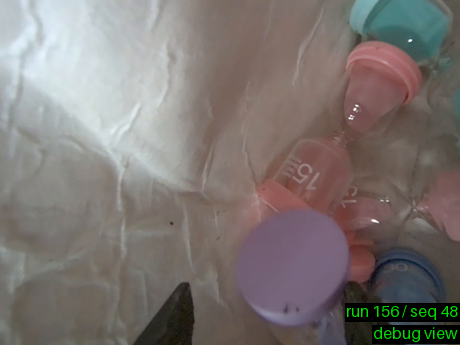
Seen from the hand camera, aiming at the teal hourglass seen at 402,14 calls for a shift up.
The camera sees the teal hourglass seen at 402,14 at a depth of 15.3 centimetres.
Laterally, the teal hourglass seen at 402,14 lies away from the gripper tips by 7.6 centimetres to the right.
